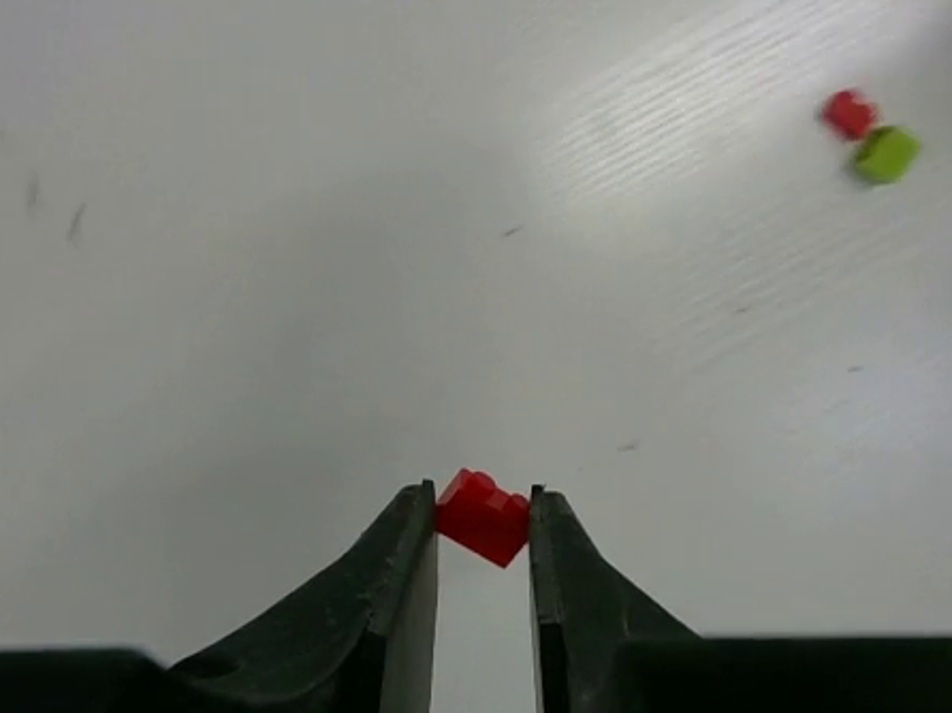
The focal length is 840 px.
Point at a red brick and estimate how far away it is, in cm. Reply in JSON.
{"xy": [481, 513], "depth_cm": 14.4}
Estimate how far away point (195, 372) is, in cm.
31.3
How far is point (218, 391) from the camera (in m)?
0.32
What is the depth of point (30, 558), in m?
0.33
